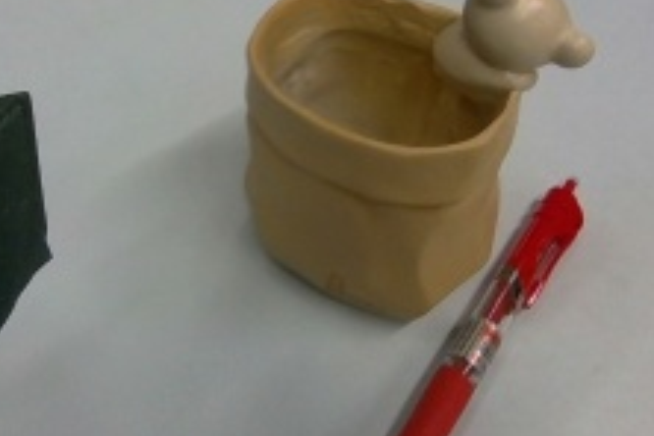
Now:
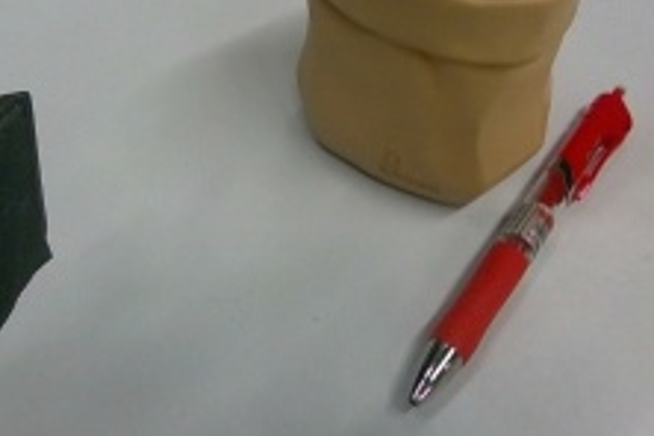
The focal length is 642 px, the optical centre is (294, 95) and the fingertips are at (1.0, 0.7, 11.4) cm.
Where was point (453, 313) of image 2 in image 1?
out of view
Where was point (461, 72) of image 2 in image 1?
[395, 212]
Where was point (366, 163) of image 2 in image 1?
[314, 279]
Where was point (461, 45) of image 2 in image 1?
[393, 190]
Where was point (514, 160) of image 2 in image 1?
[458, 279]
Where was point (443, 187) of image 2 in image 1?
[389, 306]
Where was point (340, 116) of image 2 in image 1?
[283, 239]
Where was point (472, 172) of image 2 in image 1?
[416, 295]
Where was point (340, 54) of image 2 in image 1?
[278, 183]
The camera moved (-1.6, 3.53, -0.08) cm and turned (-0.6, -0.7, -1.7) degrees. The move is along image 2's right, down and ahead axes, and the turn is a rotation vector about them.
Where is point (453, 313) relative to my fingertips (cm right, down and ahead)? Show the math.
Same point in image 1: out of view, so can't triangulate
Depth by eye ≈ 17.0 cm
Right of the camera = (x - centre x) * depth / focal length = (453 - 294) * 17.0 / 642 = 4.2 cm
Down from the camera = (y - centre y) * depth / focal length = (313 - 95) * 17.0 / 642 = 5.8 cm
Offset = (right, down, depth) - fingertips = (4.2, 5.8, 17.0) - (1.0, 0.7, 11.4) = (3.2, 5.1, 5.6) cm
Would closing now pinch that exact spot? no
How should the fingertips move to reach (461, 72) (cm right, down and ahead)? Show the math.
Same point in image 1: (395, 212)
Lens distortion: small
Without the rotation = (395, 212) rotated by (0.6, 0.7, 1.7) degrees = (399, 208)
Shift in y = 208 - 72 = 136 px
Pixels from centre = 208 - 95 = 113 px
Depth = (focal length * move down - pixels from centre * move ahead) / shift = (642 * 3.53 - 113 * (-0.08)) / 136 = (2266.26 - (-9.04)) / 136 = 2275.3 / 136 = 16.7 cm
Right of the camera = (x - centre x) * depth / focal length = (461 - 294) * 16.7 / 642 = 4.3 cm
Down from the camera = (y - centre y) * depth / focal length = (72 - 95) * 16.7 / 642 = -0.6 cm
Offset = (right, down, depth) - fingertips = (4.3, -0.6, 16.7) - (1.0, 0.7, 11.4) = (3.3, -1.3, 5.3) cm
Would closing now pinch that exact spot? no
